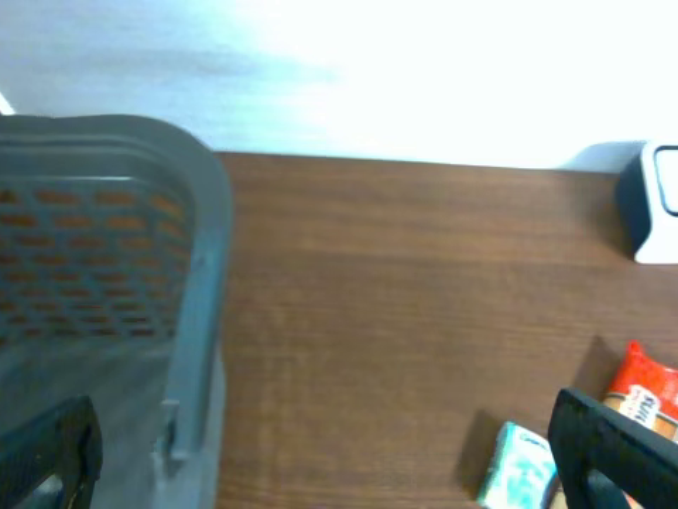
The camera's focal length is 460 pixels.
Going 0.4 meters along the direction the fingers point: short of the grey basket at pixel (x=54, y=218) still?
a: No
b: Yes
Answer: a: No
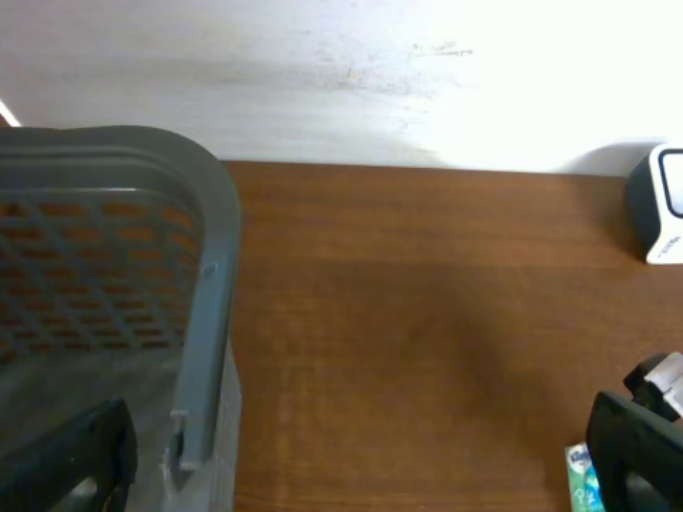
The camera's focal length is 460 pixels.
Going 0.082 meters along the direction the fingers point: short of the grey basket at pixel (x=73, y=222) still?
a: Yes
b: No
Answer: a: Yes
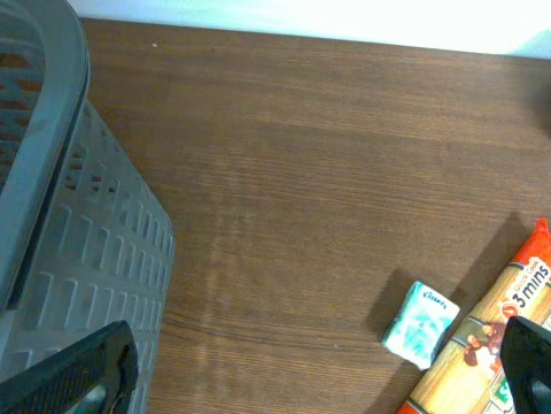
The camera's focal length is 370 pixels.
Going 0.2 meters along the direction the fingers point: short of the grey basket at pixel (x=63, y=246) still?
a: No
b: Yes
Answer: a: No
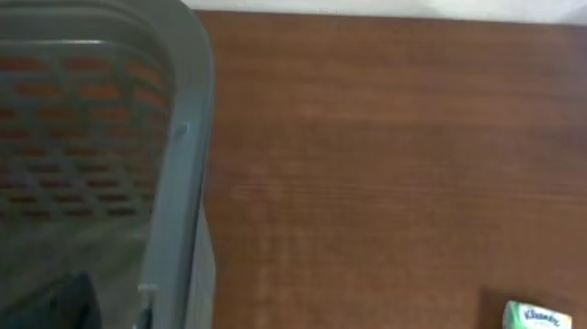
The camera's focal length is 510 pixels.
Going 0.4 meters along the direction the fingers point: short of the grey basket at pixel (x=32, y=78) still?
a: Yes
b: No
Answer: b: No
